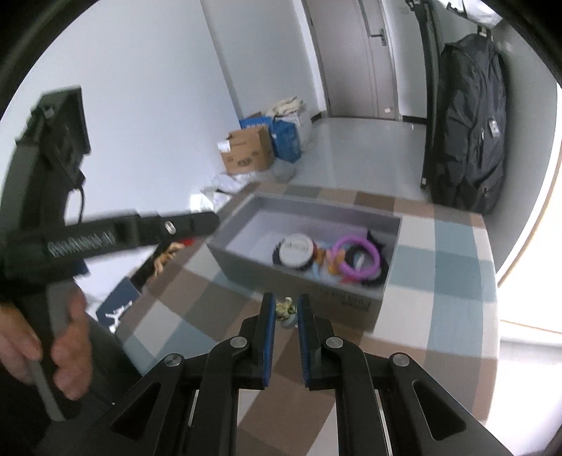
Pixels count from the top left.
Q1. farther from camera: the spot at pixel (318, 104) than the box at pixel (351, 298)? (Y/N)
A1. Y

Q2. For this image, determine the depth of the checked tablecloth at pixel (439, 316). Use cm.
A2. Approximately 16.4 cm

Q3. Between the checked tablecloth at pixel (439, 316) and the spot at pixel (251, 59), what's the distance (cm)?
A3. Approximately 176.4 cm

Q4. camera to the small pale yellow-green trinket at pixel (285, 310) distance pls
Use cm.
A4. Approximately 11.6 cm

